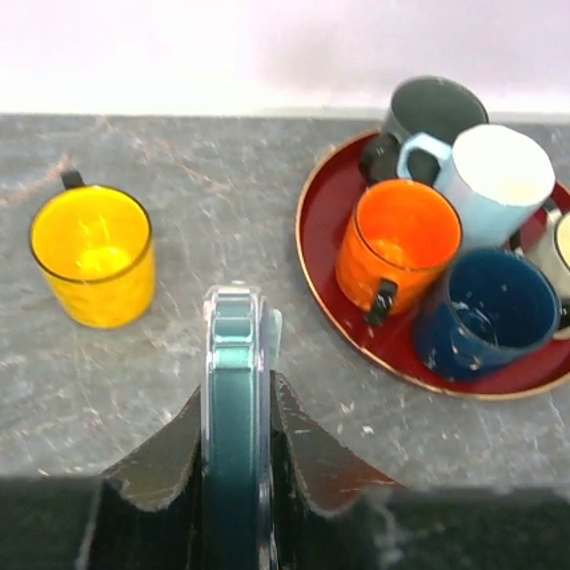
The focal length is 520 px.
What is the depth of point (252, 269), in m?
0.481
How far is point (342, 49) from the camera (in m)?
0.546
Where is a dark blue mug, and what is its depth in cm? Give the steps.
Pixel: (492, 312)
Opposite edges: (445, 378), (535, 268)
Span in the image = sqrt((535 - 445)^2 + (378 - 268)^2) = 142 px
True span: about 11.0 cm
Distance from the camera = focal length * true span / span in the image = 520 * 11.0 / 142 = 40.3 cm
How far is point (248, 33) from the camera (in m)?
0.521
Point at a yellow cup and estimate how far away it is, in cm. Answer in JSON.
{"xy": [92, 232], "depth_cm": 43.0}
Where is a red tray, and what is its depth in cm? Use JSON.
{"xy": [334, 185], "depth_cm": 52.7}
